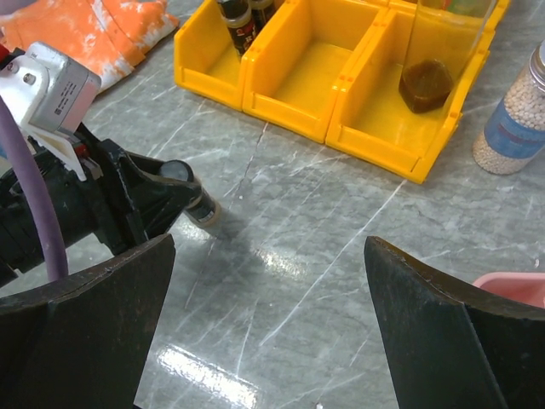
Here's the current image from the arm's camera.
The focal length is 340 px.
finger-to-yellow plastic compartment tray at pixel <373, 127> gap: 32.6 cm.
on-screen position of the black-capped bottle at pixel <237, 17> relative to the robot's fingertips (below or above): Above.
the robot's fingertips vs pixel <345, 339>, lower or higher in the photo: Higher.
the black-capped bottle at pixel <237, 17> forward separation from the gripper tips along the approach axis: 37.7 cm.
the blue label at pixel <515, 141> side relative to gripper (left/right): Right.
